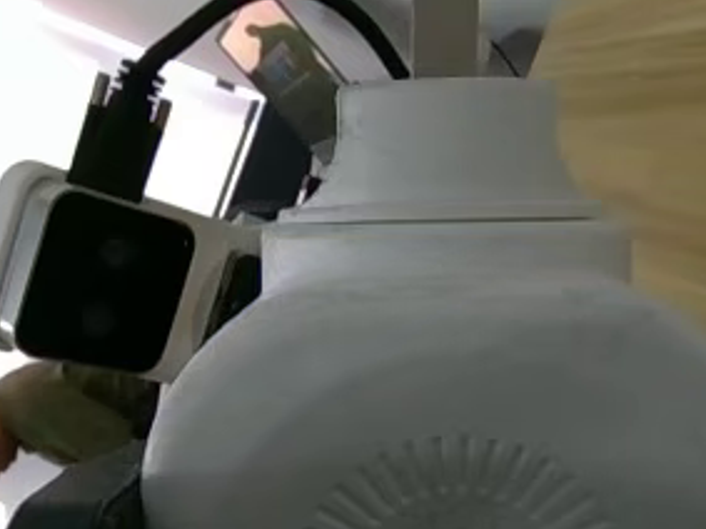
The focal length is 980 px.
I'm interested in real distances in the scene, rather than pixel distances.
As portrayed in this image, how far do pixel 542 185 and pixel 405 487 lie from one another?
0.031 meters

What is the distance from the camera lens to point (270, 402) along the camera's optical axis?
8.0 cm

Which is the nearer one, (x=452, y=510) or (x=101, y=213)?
(x=452, y=510)

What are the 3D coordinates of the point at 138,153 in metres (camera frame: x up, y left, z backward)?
(0.027, 0.053, -0.243)

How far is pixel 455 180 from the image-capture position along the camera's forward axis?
9.1 centimetres

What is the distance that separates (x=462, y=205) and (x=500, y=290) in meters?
0.011

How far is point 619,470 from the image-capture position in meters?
0.079

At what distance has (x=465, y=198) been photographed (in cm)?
8.9

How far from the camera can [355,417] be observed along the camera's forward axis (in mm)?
80

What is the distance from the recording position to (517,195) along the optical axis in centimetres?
9.0

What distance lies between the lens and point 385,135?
3.67 inches

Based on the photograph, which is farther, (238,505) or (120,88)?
(120,88)

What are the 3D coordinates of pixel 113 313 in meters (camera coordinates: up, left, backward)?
(-0.012, 0.057, -0.231)

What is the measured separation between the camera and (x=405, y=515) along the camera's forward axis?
0.264 ft

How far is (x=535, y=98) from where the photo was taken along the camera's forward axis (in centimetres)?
9.2

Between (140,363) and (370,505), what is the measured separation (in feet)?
0.528

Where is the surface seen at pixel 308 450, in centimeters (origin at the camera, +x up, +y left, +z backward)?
(-1.5, 0.4, -8.0)

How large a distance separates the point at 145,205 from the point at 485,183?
0.164m

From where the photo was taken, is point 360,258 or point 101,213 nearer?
point 360,258
